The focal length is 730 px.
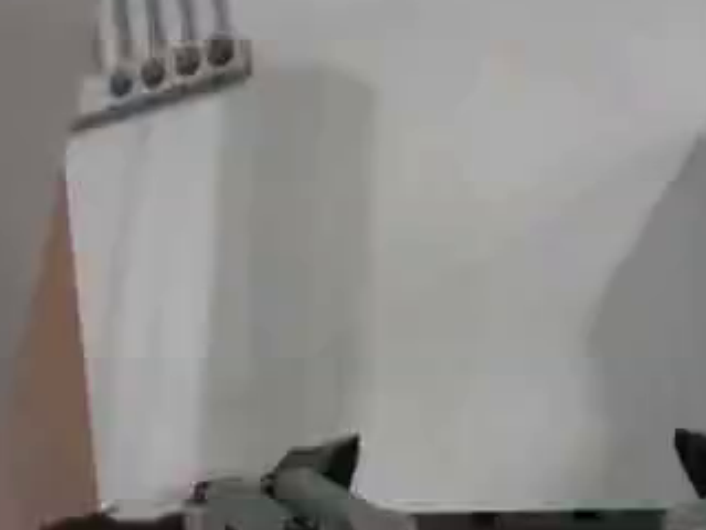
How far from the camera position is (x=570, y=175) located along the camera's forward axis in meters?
1.410

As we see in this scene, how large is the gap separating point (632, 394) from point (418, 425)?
0.448m

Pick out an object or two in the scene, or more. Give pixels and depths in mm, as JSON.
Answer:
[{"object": "white wall", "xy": [446, 261], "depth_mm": 1512}]

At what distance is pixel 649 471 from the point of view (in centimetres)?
131.3

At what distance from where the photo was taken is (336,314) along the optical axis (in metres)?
1.615

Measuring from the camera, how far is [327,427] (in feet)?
5.280

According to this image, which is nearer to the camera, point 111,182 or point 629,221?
point 629,221

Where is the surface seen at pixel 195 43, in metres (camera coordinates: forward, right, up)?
(1.797, -0.354, 0.514)

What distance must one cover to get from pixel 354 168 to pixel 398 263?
0.764 ft

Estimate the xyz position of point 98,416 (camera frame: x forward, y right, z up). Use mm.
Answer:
(1873, -594, -363)

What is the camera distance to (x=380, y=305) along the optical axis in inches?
61.84

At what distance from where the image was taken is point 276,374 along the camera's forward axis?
166.9 cm

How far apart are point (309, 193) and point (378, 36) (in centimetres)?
37.2

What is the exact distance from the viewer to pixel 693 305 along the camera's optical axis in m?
1.292

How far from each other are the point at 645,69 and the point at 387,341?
76.4 cm

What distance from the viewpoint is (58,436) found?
1830mm

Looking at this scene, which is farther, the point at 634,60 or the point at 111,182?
the point at 111,182
